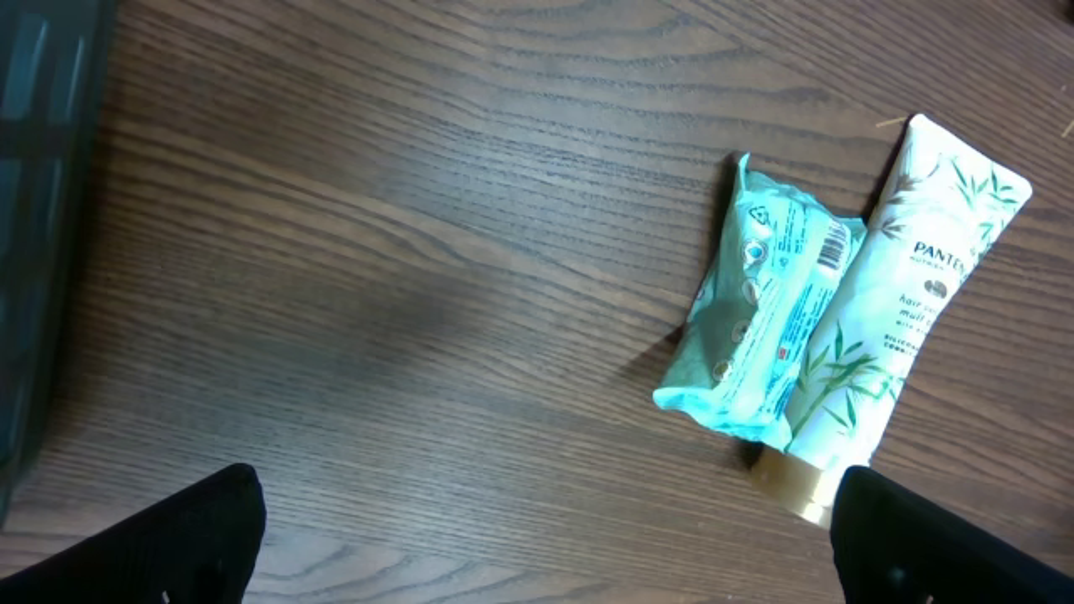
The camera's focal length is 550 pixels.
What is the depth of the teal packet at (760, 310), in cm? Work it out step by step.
Actual size ~ 12.1 cm
Edge pixels: (717, 430), (803, 192)
Size in pixels = sqrt((803 - 717)**2 + (430 - 192)**2) = 253 px
Distance from the camera = focal length * actual size / size in pixels = 550 * 12.1 / 253 = 26.3 cm
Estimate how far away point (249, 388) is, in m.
0.234
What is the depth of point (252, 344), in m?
0.230
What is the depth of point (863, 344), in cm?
26.5
